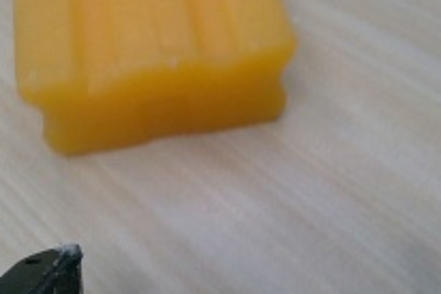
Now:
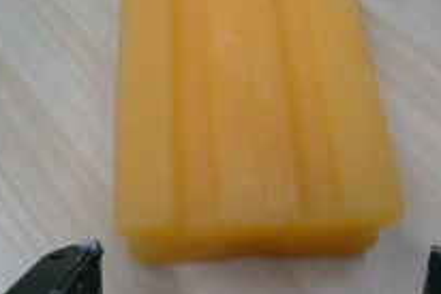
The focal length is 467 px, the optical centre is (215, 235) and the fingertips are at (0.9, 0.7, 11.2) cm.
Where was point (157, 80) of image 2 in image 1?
out of view
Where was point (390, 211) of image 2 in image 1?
[284, 44]
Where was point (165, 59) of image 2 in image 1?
out of view
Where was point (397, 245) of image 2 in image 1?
[315, 110]
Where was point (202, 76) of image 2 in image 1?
out of view
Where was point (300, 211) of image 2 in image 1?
[196, 49]
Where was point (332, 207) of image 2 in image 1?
[227, 43]
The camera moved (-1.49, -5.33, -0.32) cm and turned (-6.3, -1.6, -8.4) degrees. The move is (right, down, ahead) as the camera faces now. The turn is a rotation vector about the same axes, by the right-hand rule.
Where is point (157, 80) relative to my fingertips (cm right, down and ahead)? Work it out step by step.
Same point in image 1: out of view, so can't triangulate
Estimated depth ~ 13.0 cm
Right of the camera = (x - centre x) * depth / focal length = (157 - 215) * 13.0 / 467 = -1.6 cm
Down from the camera = (y - centre y) * depth / focal length = (80 - 235) * 13.0 / 467 = -4.3 cm
Offset = (right, down, depth) - fingertips = (-1.6, -4.3, 13.0) - (0.9, 0.7, 11.2) = (-2.5, -5.0, 1.8) cm
Is that point where the fingertips would close? no
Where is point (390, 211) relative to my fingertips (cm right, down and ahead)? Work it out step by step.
Same point in image 1: (284, 44)
Lens distortion: small
Without the rotation = (284, 44) rotated by (6.3, 1.6, 8.4) degrees = (334, -6)
Parallax in y = -6 - 211 = -217 px
Pixels from centre = -6 - 235 = -241 px
Depth = (focal length * move down - pixels from centre * move ahead) / parallax = (467 * (-5.33) - (-241) * (-0.32)) / (-217) = (-2489.11 - 77.12) / (-217) = -2566.23 / (-217) = 11.8 cm
Right of the camera = (x - centre x) * depth / focal length = (390 - 215) * 11.8 / 467 = 4.4 cm
Down from the camera = (y - centre y) * depth / focal length = (211 - 235) * 11.8 / 467 = -0.6 cm
Offset = (right, down, depth) - fingertips = (4.4, -0.6, 11.8) - (0.9, 0.7, 11.2) = (3.5, -1.3, 0.6) cm
Is that point where the fingertips would close? maybe
